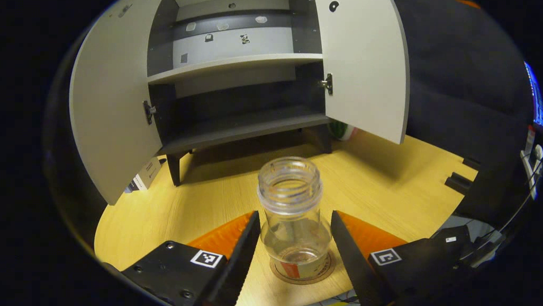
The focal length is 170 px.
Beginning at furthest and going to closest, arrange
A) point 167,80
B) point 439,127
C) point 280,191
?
point 439,127, point 167,80, point 280,191

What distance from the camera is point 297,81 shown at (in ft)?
1.942

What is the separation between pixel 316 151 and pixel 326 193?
211 millimetres

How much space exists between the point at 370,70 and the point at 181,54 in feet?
2.114

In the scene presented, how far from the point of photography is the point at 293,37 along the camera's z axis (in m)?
0.526

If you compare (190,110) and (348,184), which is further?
(190,110)

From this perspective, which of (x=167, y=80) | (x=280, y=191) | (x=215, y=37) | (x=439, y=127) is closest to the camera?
(x=280, y=191)

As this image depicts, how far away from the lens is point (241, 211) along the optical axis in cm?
32.4

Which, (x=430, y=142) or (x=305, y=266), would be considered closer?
(x=305, y=266)

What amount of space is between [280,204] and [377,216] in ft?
0.843

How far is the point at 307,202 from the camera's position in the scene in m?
0.104

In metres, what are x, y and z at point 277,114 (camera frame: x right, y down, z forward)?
(0.018, -0.143, 0.538)

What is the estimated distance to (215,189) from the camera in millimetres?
401

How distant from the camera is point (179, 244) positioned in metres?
0.080

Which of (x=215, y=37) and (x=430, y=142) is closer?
(x=215, y=37)

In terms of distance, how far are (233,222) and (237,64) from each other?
0.406 meters

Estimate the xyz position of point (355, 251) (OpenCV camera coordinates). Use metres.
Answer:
(0.051, 0.075, 0.083)

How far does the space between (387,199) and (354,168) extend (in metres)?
0.143

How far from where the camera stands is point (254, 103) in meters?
0.619

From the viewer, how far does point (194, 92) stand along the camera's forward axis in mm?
546

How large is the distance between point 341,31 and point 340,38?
2.3 centimetres

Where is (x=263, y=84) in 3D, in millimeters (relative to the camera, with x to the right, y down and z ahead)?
(-37, -293, 590)

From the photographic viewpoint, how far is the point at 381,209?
26.4 centimetres
